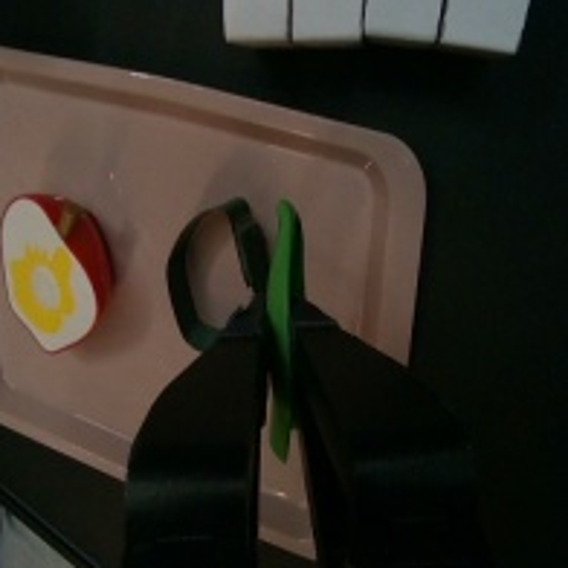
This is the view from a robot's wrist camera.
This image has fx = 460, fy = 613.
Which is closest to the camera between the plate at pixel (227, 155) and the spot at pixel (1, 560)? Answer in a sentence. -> Comparing how far the plate at pixel (227, 155) and the spot at pixel (1, 560) are from the camera, the nearer is the plate at pixel (227, 155).
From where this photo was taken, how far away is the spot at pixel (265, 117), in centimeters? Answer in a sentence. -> The camera is separated from the spot at pixel (265, 117) by 18.4 centimeters.
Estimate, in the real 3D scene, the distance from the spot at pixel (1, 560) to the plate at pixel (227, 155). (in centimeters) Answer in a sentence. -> The direct distance between the spot at pixel (1, 560) and the plate at pixel (227, 155) works out to 44.8 centimeters.
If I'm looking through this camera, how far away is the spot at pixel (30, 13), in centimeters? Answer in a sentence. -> The range from the camera to the spot at pixel (30, 13) is 20.9 centimeters.
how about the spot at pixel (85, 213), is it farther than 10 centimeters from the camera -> Yes
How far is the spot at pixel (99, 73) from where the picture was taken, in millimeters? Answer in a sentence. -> The z-distance from the camera to the spot at pixel (99, 73) is 196 millimeters.
